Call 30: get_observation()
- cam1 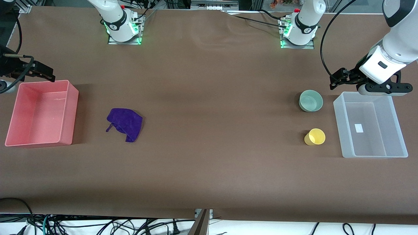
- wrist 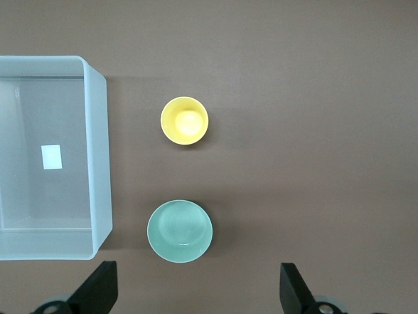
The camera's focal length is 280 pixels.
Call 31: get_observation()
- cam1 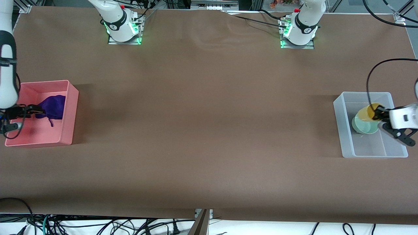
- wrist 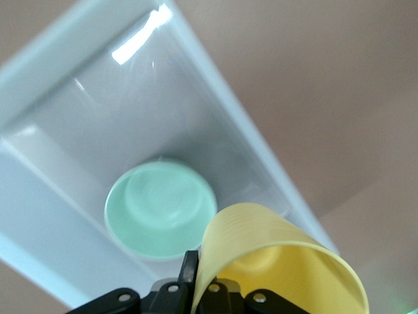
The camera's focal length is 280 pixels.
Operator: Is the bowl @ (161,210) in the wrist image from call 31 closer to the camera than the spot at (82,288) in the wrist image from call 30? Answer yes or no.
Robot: no
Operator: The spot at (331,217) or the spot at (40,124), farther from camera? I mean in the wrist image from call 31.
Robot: the spot at (331,217)
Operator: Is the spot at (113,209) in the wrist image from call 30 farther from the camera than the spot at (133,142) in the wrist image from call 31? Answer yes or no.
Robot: yes
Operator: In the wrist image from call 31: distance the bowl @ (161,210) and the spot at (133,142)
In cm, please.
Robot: 9.3cm
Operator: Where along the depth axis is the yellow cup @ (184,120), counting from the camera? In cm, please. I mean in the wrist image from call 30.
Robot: 53.4cm
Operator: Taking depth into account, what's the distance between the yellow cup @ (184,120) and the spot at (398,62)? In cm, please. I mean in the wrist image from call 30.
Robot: 43.0cm
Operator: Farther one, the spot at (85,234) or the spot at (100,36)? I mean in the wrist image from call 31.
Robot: the spot at (85,234)
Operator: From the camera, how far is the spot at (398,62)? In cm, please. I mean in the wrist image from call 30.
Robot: 52.5cm
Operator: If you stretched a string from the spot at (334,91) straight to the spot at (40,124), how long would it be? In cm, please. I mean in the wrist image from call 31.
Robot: 33.6cm
